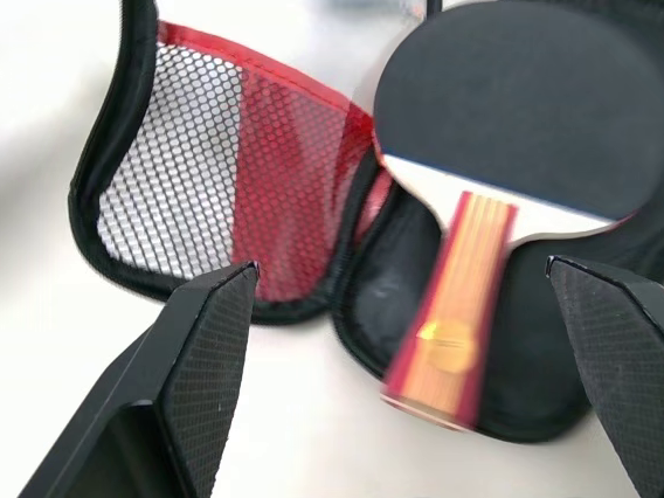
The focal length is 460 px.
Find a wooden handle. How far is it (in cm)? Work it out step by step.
Position in the image: (449, 306)
Edge pixels: (427, 419), (472, 192)
Size in pixels = √((472 − 427)² + (419 − 192)²) = 231 px
Real size ≈ 9.0 cm
Distance from the camera = focal length × real size ÷ size in pixels = 460 × 9.0 ÷ 231 = 17.9 cm
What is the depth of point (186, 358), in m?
0.07
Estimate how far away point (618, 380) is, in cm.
7.9
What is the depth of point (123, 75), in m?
0.19
